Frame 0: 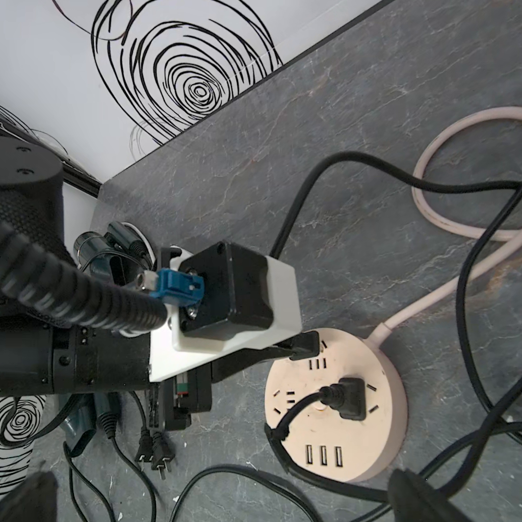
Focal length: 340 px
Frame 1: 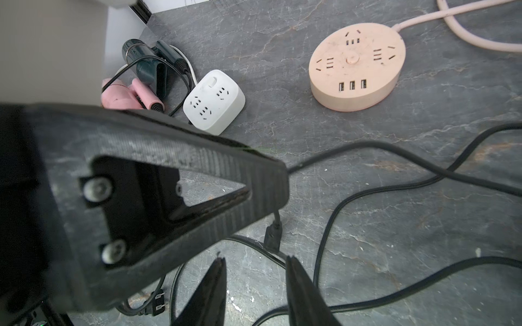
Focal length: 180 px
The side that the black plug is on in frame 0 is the left.
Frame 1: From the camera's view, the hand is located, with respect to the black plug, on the right.
